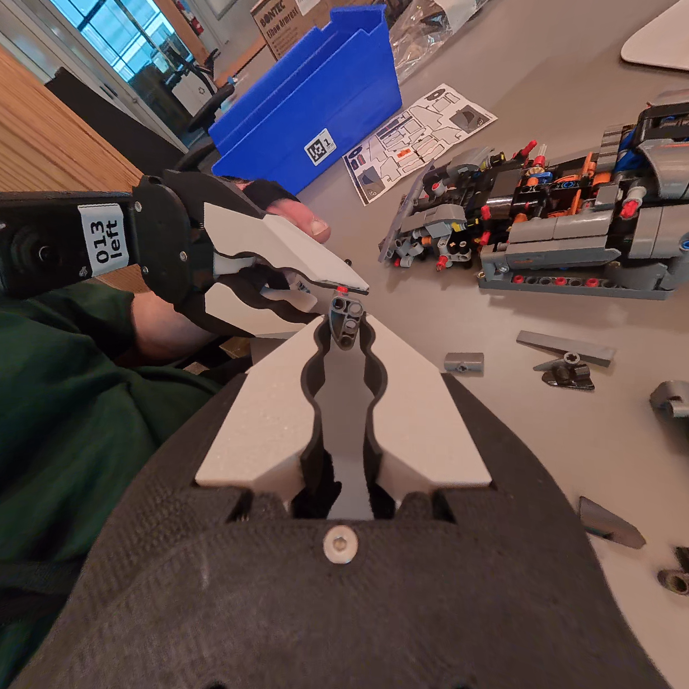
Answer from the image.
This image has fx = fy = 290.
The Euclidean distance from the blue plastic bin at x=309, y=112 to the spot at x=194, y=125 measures 1060 mm.
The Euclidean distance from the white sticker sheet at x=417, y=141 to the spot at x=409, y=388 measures 382 mm.
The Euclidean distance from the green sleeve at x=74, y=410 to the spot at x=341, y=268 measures 242 mm.
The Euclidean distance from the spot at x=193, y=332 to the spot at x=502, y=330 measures 348 mm.
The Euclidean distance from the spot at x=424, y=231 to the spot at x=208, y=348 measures 449 mm.
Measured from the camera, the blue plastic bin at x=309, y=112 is 379 mm away.
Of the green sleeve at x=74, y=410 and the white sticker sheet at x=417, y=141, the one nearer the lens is the green sleeve.
